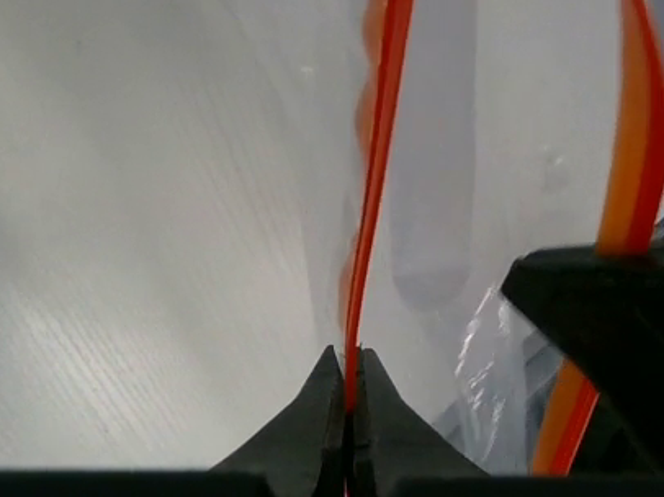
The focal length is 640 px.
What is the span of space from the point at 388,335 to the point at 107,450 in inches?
6.79

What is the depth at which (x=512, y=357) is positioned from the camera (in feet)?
1.514

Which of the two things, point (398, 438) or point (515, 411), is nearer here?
point (398, 438)

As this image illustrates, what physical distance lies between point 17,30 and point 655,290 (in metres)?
0.256

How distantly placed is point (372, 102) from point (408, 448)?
303mm

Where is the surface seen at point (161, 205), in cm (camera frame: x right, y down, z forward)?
(-8.0, -2.0, 30.4)

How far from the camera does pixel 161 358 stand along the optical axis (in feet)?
1.018

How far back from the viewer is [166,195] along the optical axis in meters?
0.305

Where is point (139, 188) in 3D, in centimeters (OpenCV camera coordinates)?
(-8.8, -2.7, 29.8)

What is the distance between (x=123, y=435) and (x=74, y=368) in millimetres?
42

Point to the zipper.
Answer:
(394,62)

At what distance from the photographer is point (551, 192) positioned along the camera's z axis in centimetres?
46.8

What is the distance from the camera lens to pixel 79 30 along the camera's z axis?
27.8 cm

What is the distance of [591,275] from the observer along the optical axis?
0.137m

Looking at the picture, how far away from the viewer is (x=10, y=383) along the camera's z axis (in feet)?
0.900

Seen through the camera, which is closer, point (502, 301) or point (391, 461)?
point (391, 461)

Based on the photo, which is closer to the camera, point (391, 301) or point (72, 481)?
point (72, 481)

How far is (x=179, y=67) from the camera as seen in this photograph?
0.303 metres
